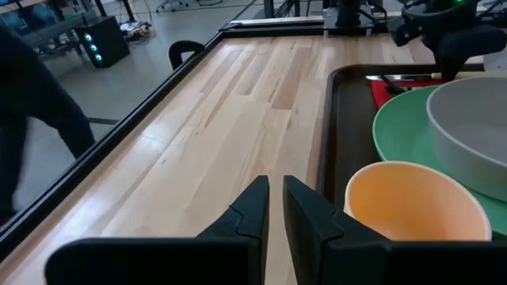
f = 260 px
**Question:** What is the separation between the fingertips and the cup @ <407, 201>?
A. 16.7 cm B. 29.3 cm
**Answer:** A. 16.7 cm

